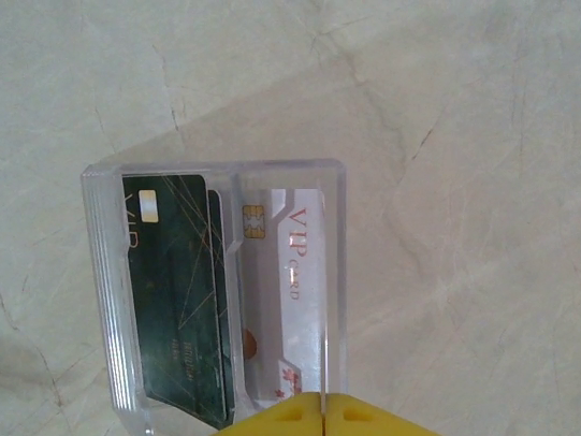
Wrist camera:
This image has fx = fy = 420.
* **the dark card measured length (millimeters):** 85
